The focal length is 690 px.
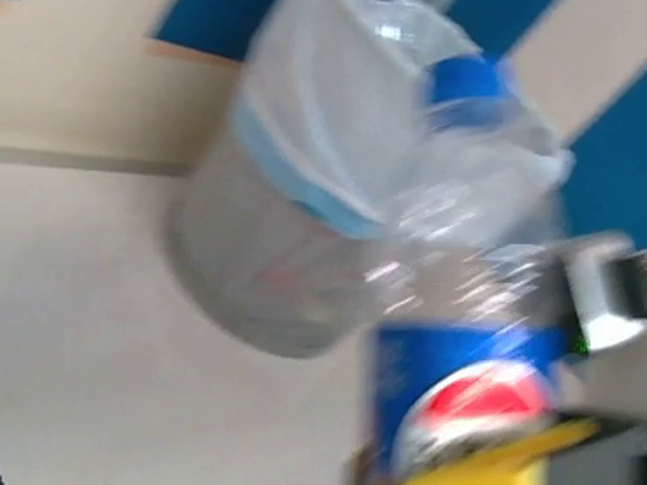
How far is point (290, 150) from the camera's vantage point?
0.511m

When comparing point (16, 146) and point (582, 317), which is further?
point (16, 146)

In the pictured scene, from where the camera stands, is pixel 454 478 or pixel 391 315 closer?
pixel 454 478

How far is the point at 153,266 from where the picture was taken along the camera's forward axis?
0.603 meters

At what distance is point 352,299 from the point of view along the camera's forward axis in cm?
55.3

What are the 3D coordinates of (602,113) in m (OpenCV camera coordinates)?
(0.266, -0.123, 0.655)

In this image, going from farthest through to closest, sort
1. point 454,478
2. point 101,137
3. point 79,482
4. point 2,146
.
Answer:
1. point 101,137
2. point 2,146
3. point 79,482
4. point 454,478

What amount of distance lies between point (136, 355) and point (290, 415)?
14.0cm

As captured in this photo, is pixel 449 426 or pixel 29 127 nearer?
pixel 449 426

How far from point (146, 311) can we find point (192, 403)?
0.286 ft

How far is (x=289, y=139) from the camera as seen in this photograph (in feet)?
1.683

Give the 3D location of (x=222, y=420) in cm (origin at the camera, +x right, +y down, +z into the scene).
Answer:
(-7.7, 13.6, 52.5)

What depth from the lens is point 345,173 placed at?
0.492 metres

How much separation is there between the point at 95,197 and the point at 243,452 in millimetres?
264

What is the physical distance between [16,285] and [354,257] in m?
0.244

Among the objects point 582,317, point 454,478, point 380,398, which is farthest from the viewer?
point 582,317

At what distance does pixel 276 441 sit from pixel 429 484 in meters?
0.373

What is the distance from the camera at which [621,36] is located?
2.110ft

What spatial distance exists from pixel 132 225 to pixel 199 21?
0.193m

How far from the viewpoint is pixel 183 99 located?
69.3 cm

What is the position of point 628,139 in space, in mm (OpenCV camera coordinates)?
(286, -96, 641)

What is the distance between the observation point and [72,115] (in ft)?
2.058

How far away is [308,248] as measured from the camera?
529 mm
